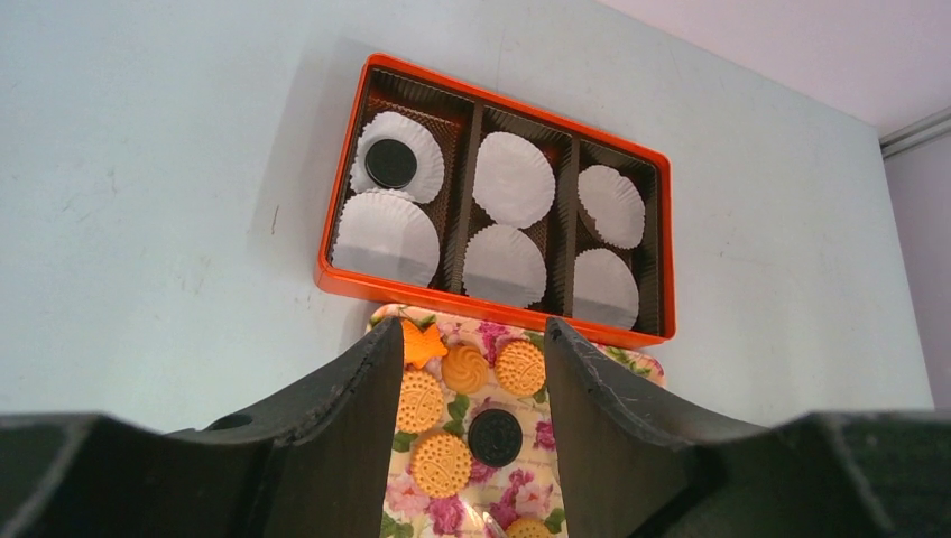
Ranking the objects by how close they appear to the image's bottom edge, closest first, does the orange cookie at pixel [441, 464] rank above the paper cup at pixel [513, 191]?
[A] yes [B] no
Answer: A
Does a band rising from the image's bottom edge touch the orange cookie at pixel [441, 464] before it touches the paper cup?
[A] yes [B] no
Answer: A
